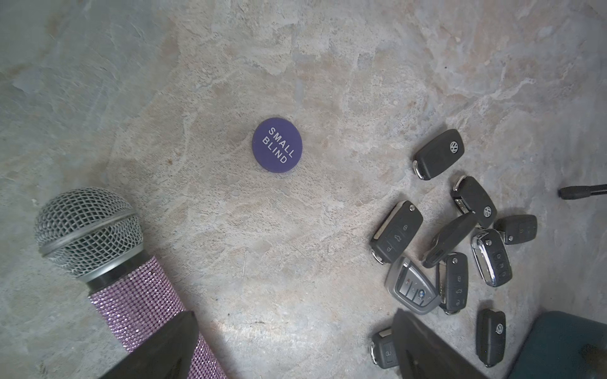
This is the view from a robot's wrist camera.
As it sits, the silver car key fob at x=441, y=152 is sixteen millimetres tall.
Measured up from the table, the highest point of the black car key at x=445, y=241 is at twenty-five millimetres.
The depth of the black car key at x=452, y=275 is two hundred forty-one millimetres.
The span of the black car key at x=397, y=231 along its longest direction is sixty-six millimetres.
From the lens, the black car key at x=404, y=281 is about two hundred twenty-five millimetres away.
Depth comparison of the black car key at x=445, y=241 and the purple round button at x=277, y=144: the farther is the black car key.
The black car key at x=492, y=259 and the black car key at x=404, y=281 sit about one hundred twenty-eight millimetres from each other.
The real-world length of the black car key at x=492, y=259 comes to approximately sixty-seven millimetres.
